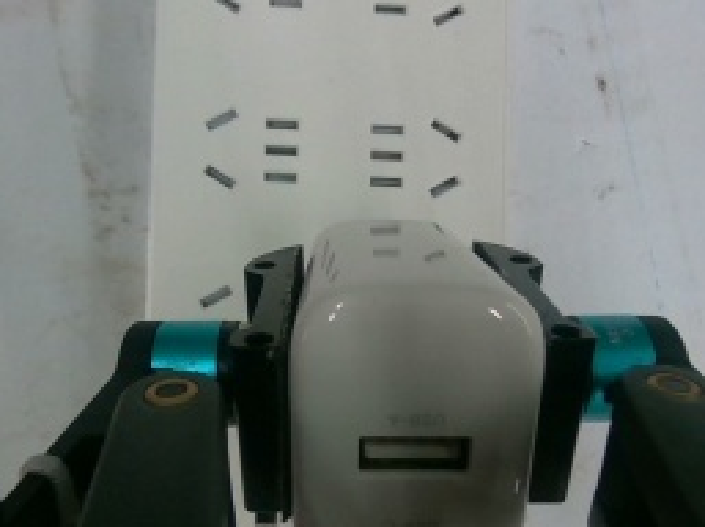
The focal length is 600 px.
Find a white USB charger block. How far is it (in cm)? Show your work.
Pixel: (418, 349)
Edge pixels: (292, 433), (533, 433)
Size in the image = 533 - 292 = 241 px
Actual size ≈ 3.3 cm
Distance = focal length · actual size / size in the image = 600 · 3.3 / 241 = 8.2 cm
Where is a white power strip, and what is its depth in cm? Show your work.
Pixel: (333, 100)
Edge pixels: (152, 160), (506, 160)
Size in the image = 506 - 152 = 354 px
Actual size ≈ 8.5 cm
Distance = focal length · actual size / size in the image = 600 · 8.5 / 354 = 14.4 cm
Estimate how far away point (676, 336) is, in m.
0.092
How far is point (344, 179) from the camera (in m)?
0.142
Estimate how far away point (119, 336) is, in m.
0.167
